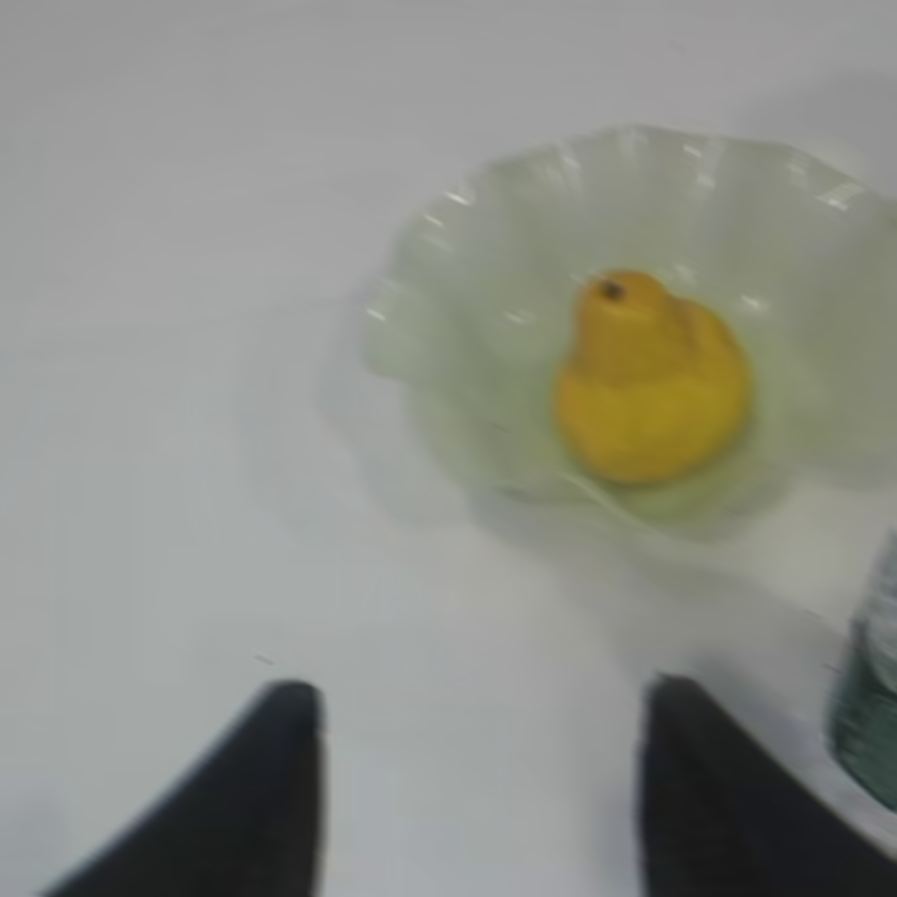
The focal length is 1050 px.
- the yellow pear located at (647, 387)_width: 2.7 inches
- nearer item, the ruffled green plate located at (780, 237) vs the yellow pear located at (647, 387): The yellow pear
